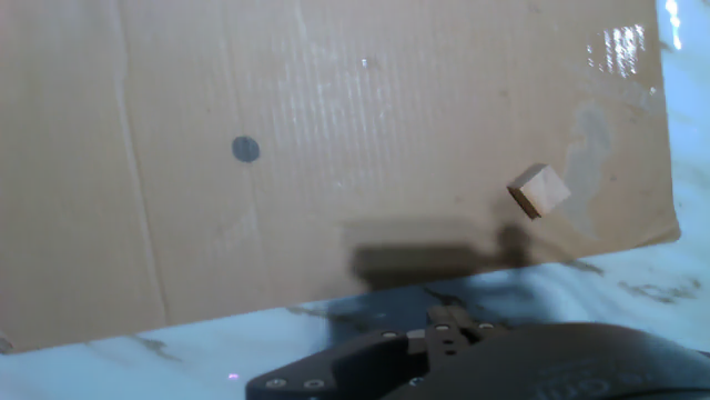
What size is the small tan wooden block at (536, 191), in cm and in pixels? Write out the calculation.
Real size ≈ 3.7 cm
Edge pixels: (520, 205), (557, 175)
Size in the image = √((557 − 520)² + (205 − 175)²) = 48 px
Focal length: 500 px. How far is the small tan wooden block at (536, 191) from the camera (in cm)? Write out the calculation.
Distance from the camera = focal length × real size / size in the image = 500 × 3.7 / 48 = 38.5 cm
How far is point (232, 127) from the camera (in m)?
0.404
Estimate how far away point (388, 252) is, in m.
0.420
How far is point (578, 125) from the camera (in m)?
0.418
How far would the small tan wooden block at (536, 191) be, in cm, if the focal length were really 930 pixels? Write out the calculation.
Distance from the camera = focal length × real size / size in the image = 930 × 3.7 / 48 = 71.7 cm
